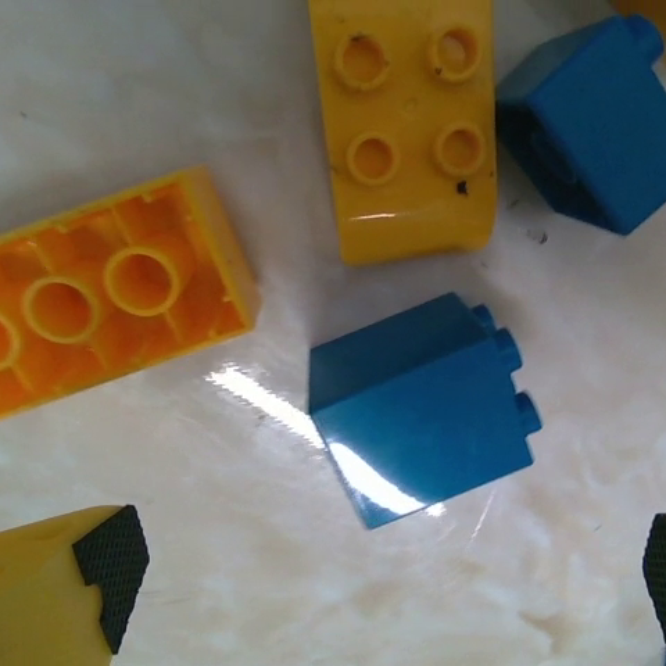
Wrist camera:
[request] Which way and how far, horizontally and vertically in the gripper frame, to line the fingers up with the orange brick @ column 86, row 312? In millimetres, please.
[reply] Aligning the claw with the orange brick @ column 86, row 312 in the end effector's frame takes 60 mm to the left and 30 mm up.
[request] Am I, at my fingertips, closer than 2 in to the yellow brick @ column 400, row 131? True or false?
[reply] False
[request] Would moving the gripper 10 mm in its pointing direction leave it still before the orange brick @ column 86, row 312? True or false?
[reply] True
